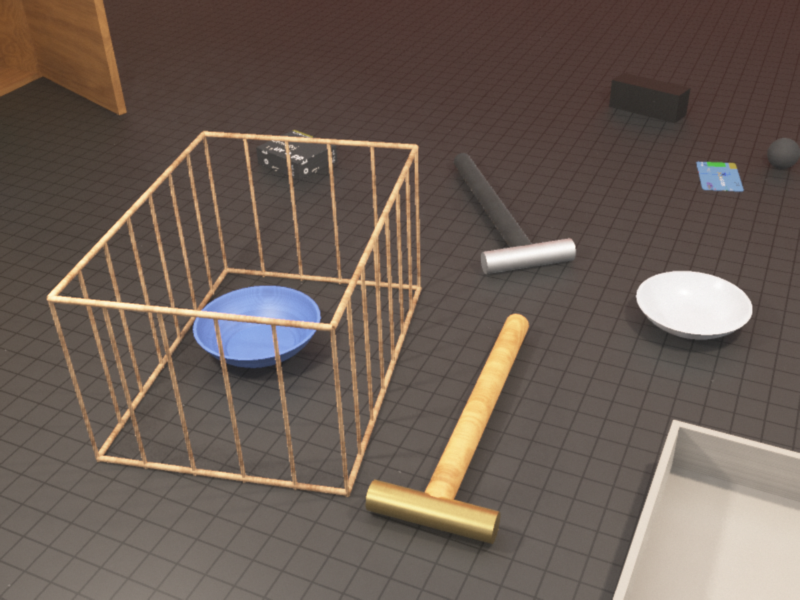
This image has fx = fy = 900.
Less than 260 cm between the lens and the card located at (719, 176)? Reply YES or NO. Answer: YES
Are the camera and the bowl located at (694, 304) separated by more than 200 cm? Reply YES or NO. Answer: NO
Does point (200, 411) appear closer to the camera than point (297, 580) in this picture? Reply YES or NO. Answer: NO
I need to know: is the hammer located at (509, 229) nearer the camera than the box located at (300, 156) is? Reply YES or NO. Answer: YES
Relative to the camera, is point (641, 534) nearer than point (245, 273)? Reply YES or NO. Answer: YES
